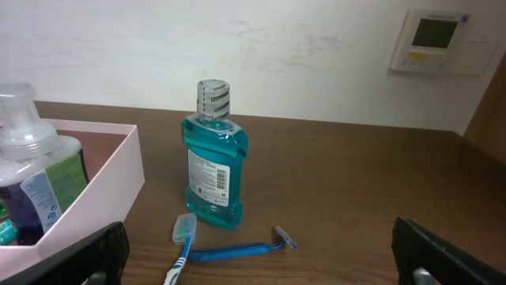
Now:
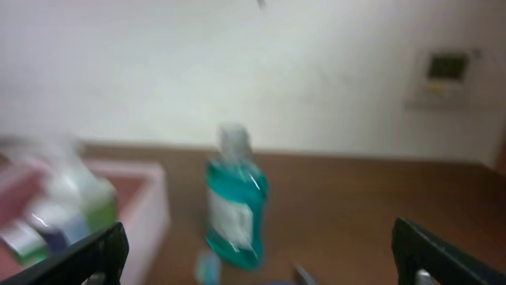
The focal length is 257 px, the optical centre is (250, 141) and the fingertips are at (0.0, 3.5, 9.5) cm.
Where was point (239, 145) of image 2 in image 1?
[219, 101]
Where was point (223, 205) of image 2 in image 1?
[199, 163]
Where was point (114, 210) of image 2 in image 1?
[81, 168]
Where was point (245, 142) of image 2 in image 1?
[226, 99]
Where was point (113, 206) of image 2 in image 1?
[80, 163]
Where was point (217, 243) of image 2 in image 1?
[194, 202]
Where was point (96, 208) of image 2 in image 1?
[58, 164]
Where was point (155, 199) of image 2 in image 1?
[128, 159]
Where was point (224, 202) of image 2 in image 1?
[200, 160]
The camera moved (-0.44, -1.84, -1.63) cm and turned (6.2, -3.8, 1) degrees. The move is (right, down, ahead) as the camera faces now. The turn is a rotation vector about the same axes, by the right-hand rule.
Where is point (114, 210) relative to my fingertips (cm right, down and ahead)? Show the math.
Same point in image 1: (81, 168)
Lens distortion: small
Corrected for the turn = (81, 168) rotated by (-6.2, 3.8, -1) degrees = (102, 198)
Disparity in x = 102 − 114 = -12 px
Pixels from centre = 102 − 250 = -148 px
Depth = (focal length × move right − pixels from centre × move ahead) / disparity = (257 × (-0.44) − (-148) × (-1.63)) / (-12) = (-113.08 − 241.24) / (-12) = -354.32 / (-12) = 29.5 cm
Right of the camera ≈ -15.8 cm
Down from the camera ≈ 7.9 cm
Offset = (right, down, depth) − fingertips = (-15.8, 7.9, 29.5) − (0.0, 3.5, 9.5) = (-15.8, 4.4, 20.0) cm
Between the fingers? no
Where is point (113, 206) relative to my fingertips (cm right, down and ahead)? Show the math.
Same point in image 1: (80, 163)
Lens distortion: small
Corrected for the turn = (80, 163) rotated by (-6.2, 3.8, -1) degrees = (102, 193)
Disparity in y = 193 − 206 = -13 px
Pixels from centre = 193 − 141 = 52 px
Depth = (focal length × move down − pixels from centre × move ahead) / disparity = (257 × (-1.84) − 52 × (-1.63)) / (-13) = (-472.88 − (-84.76)) / (-13) = -388.12 / (-13) = 29.9 cm
Right of the camera ≈ -16.2 cm
Down from the camera ≈ 7.5 cm
Offset = (right, down, depth) − fingertips = (-16.2, 7.5, 29.9) − (0.0, 3.5, 9.5) = (-16.2, 4.0, 20.4) cm
Between the fingers? no
